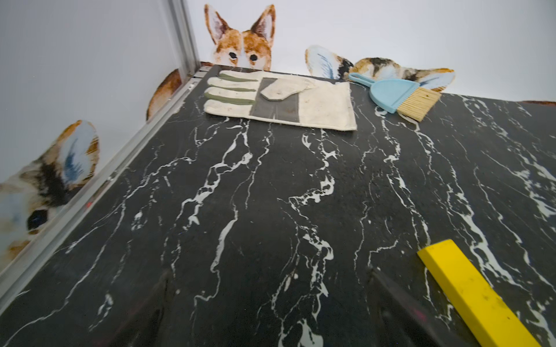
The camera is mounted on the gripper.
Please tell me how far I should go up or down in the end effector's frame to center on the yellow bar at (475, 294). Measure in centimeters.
down: 5.9 cm
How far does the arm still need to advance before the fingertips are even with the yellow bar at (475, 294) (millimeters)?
29 mm
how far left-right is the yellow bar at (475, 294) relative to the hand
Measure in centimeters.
right: 15.6 cm
